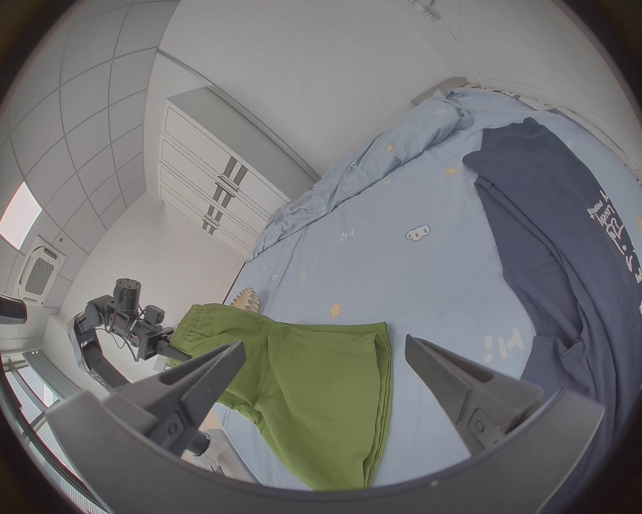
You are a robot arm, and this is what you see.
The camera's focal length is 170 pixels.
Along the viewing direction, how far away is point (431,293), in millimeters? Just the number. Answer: 237
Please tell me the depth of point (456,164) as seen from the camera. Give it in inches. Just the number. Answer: 13.0
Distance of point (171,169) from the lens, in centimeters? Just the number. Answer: 143.9
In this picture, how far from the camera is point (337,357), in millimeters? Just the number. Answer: 278
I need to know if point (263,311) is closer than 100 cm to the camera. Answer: yep
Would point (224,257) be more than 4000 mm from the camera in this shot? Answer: nope
